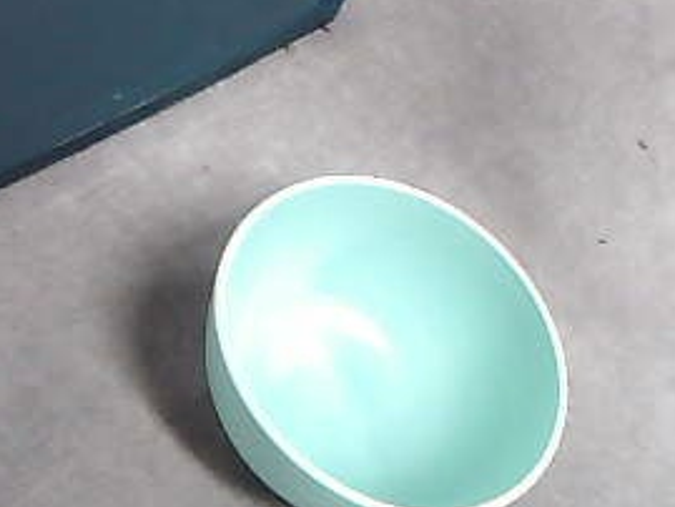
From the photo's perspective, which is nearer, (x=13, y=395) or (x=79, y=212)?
(x=13, y=395)

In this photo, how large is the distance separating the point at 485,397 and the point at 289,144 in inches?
5.13

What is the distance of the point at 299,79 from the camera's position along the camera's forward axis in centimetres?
47.3

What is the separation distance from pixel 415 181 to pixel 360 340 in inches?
3.41

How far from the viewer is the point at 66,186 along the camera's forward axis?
0.398m

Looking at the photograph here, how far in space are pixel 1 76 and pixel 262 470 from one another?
16.6cm

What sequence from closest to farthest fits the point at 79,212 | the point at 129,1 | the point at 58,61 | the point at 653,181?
1. the point at 79,212
2. the point at 58,61
3. the point at 129,1
4. the point at 653,181

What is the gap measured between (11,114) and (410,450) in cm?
17.6

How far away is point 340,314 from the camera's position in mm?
414

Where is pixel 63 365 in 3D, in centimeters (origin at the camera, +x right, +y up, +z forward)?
(-8.5, -3.5, 36.2)

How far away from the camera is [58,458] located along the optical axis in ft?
1.134

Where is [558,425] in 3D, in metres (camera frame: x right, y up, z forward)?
(0.071, -0.056, 0.362)

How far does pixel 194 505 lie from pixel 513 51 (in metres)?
0.285

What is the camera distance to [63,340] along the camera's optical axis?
36.7 centimetres

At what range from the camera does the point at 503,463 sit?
36.5 centimetres

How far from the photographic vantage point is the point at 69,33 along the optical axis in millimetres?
429

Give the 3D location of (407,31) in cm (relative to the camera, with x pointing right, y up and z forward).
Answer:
(3.2, 9.9, 51.6)

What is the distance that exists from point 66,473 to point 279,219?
101 mm

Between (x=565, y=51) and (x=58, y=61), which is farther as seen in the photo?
(x=565, y=51)

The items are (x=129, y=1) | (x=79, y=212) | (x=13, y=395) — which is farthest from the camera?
(x=129, y=1)

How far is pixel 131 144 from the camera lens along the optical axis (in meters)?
0.419

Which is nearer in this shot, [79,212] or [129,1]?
[79,212]

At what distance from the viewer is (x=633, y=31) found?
1.944ft
